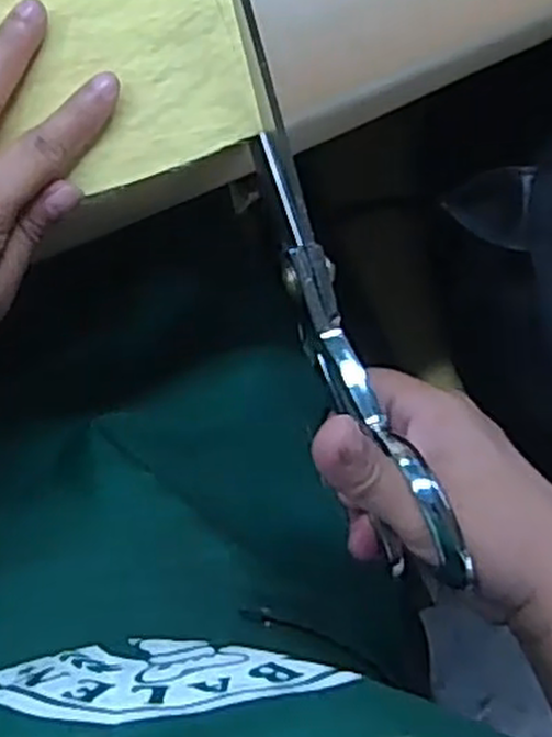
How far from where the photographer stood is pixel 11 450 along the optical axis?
0.39 metres

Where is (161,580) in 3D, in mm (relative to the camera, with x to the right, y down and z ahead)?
(-45, 80, 336)

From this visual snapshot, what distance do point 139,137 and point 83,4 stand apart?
5.4 centimetres

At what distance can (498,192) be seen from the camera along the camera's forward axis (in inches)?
16.11

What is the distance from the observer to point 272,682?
0.24 meters

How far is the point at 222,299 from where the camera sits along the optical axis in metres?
0.46

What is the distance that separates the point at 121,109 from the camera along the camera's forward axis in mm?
303

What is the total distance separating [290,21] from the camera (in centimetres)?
32.3

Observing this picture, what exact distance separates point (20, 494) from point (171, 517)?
6.8cm

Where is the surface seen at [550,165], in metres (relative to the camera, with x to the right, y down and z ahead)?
(0.120, -0.092, 0.387)

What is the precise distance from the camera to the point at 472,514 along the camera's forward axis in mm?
285

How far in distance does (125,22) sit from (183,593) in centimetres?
21.6

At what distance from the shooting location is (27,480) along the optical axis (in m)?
0.38

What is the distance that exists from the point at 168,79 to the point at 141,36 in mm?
19

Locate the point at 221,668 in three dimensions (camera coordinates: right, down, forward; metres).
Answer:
(-0.017, 0.083, 0.253)

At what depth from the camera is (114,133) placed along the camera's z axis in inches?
11.94
